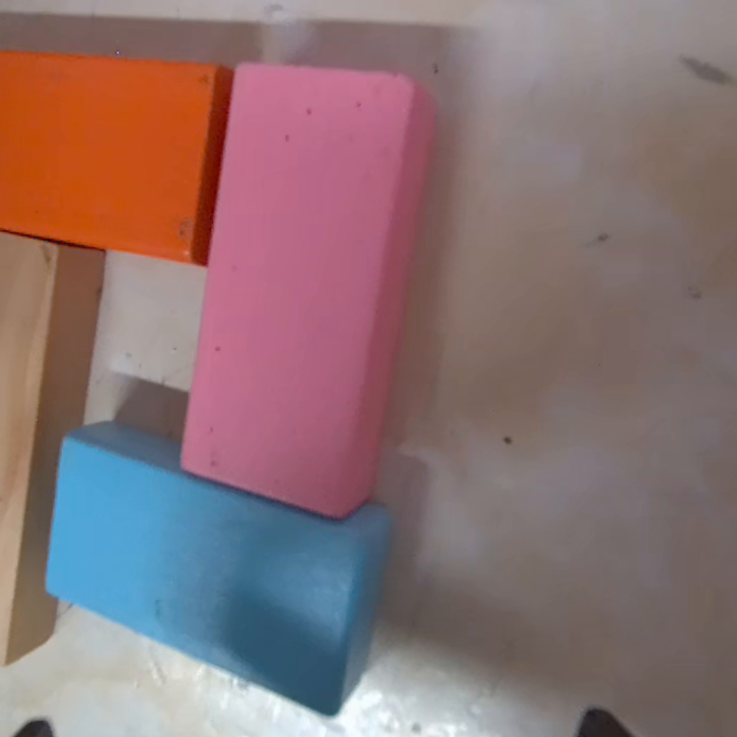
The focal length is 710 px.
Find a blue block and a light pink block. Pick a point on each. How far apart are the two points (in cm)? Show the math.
Blue block: at (245, 580), depth ~ 11.3 cm
Light pink block: at (330, 134), depth ~ 10.3 cm
Gap in the image plane ~ 6.4 cm
Depth gap = 11.3 - 10.3 = 1.0 cm
Distance = sqrt(gap in the image plane**2 + depth gap**2) = sqrt(6.4**2 + 1.0**2) = 6.5 cm
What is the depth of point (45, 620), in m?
0.144
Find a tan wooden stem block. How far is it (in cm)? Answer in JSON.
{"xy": [25, 284], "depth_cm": 13.0}
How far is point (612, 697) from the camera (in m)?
0.106
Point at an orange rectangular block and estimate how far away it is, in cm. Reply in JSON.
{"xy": [75, 147], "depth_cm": 12.0}
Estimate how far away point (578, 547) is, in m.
0.107
